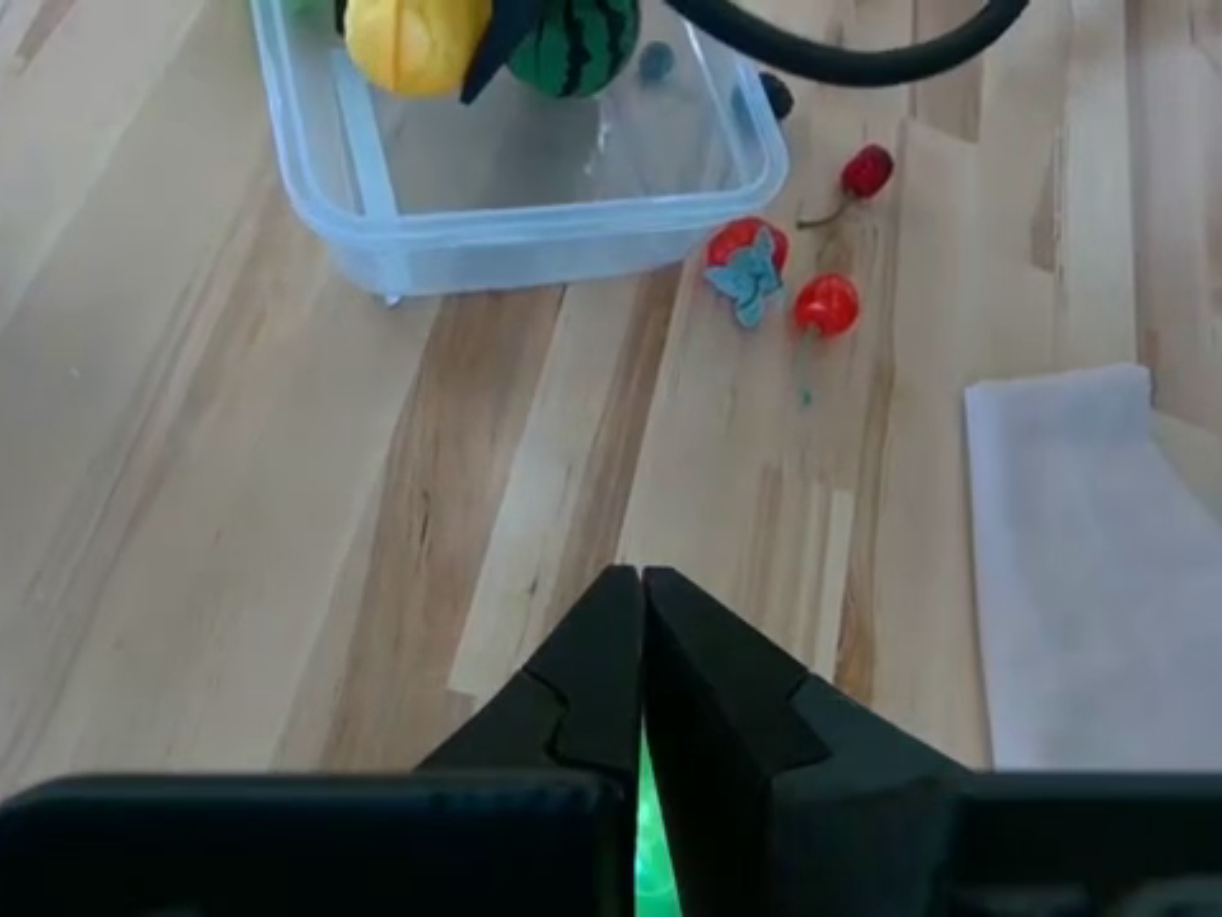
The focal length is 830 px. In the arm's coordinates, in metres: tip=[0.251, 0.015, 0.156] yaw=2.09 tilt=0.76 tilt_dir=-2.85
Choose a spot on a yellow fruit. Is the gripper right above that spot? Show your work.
Yellow fruit: pixel (439, 39)
Going straight down, the gripper lands at: (504, 723)
Gap right in the picture ≈ -0.037 m
Gap up in the picture ≈ 0.223 m
Picture right, in the arm's axes = (cos(yaw), sin(yaw)) = (cos(2.09), sin(2.09)) = (-0.496, 0.868)
Picture up, in the arm's axes = (-sin(yaw), cos(yaw)) = (-0.868, -0.496)
Move = gap right · picture right + gap up · picture up = -0.037 · (-0.496, 0.868) + 0.223 · (-0.868, -0.496) = (-0.175, -0.143) m
Target = tip + move = (0.251, 0.015) + (-0.175, -0.143) = (0.076, -0.128) m
Length of the move = √((-0.175)² + (-0.143)²) = 0.226 m
Lined up (within 0.02 m)? 0.226 ≥ 0.02, so no
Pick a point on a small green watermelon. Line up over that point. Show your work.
Small green watermelon: pixel (568, 59)
Going straight down, the gripper lands at: (504, 723)
Gap right in the picture ≈ 0.011 m
Gap up in the picture ≈ 0.238 m
Picture right, in the arm's axes = (cos(yaw), sin(yaw)) = (cos(2.09), sin(2.09)) = (-0.496, 0.868)
Picture up, in the arm's axes = (-sin(yaw), cos(yaw)) = (-0.868, -0.496)
Move = gap right · picture right + gap up · picture up = 0.011 · (-0.496, 0.868) + 0.238 · (-0.868, -0.496) = (-0.212, -0.108) m
Target = tip + move = (0.251, 0.015) + (-0.212, -0.108) = (0.039, -0.093) m
Length of the move = √((-0.212)² + (-0.108)²) = 0.238 m
Lined up before moving (within 0.02 m)? 0.238 ≥ 0.02, so no
